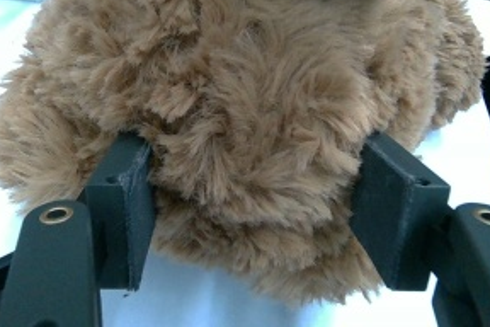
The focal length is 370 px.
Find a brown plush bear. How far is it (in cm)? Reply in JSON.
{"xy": [239, 113], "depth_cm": 7.9}
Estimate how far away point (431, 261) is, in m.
0.069
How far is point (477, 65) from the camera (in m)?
0.168
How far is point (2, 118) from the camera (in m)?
0.106
